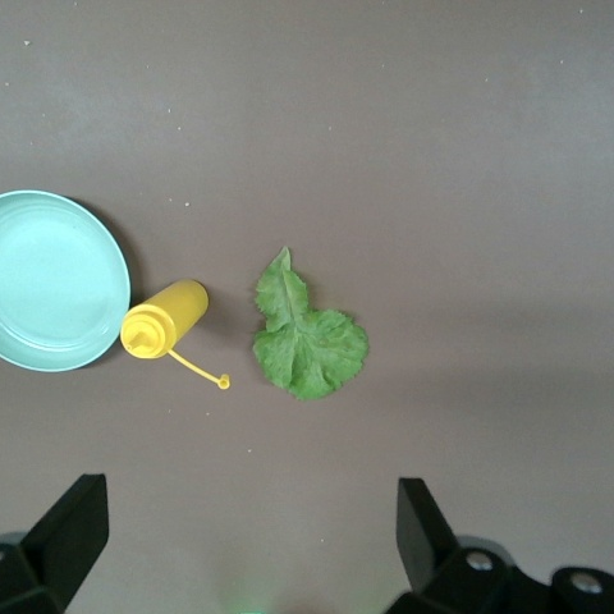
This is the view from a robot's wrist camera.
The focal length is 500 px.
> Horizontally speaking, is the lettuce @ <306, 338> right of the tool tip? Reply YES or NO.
YES.
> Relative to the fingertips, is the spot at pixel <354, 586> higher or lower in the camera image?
Lower.
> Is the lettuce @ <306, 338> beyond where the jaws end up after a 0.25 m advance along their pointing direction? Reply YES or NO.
YES.
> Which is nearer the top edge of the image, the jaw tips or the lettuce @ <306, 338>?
The lettuce @ <306, 338>.
